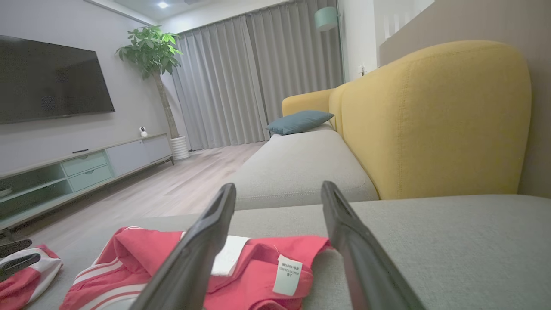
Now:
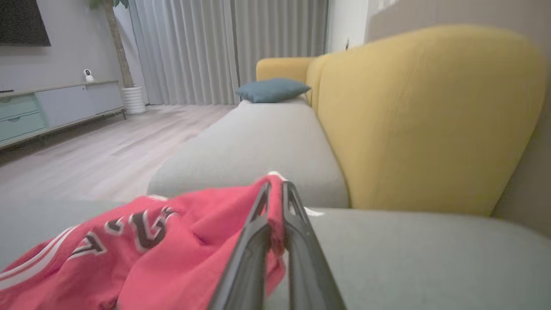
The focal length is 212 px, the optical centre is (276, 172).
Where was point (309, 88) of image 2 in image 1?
[332, 115]
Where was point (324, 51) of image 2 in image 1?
[343, 82]
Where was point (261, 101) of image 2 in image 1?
[290, 132]
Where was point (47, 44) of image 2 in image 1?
[112, 110]
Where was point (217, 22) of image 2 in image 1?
[244, 73]
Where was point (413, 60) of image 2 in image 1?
[407, 77]
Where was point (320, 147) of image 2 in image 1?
[347, 160]
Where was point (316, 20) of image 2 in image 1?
[331, 57]
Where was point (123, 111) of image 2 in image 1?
[171, 158]
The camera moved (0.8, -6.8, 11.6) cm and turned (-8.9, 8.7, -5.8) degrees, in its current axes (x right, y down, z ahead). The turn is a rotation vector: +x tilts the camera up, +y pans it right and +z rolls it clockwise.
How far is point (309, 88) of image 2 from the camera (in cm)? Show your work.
In image 1: (332, 115)
Lens distortion: small
Corrected for the turn = (332, 115) rotated by (8.9, -8.7, 5.8) degrees = (308, 85)
Disparity in y = 85 - 88 = -3 px, too small to triangulate
Estimated depth ≈ 161.9 cm
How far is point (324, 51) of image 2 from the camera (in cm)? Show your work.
In image 1: (343, 82)
Lens distortion: small
Corrected for the turn = (343, 82) rotated by (8.9, -8.7, 5.8) degrees = (323, 51)
Disparity in x = 323 - 324 = -1 px, too small to triangulate
Estimated depth ≈ 318.4 cm
